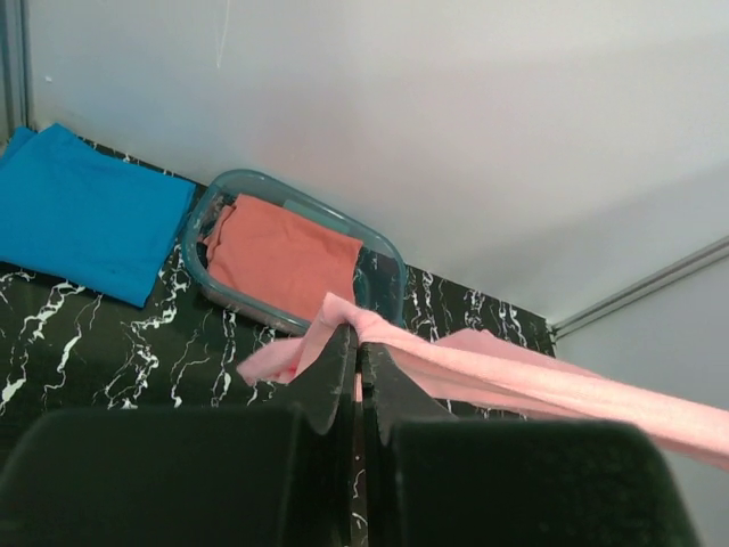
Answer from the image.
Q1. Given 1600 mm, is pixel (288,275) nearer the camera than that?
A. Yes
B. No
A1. A

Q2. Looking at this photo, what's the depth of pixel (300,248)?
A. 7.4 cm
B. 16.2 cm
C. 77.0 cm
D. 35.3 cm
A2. C

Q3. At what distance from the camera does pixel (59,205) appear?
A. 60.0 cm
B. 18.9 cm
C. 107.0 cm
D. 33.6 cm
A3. A

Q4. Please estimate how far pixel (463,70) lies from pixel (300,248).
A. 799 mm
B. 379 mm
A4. B

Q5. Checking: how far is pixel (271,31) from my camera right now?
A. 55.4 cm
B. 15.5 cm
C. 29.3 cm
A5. A

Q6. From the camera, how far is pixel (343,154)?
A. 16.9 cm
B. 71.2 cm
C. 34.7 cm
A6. B

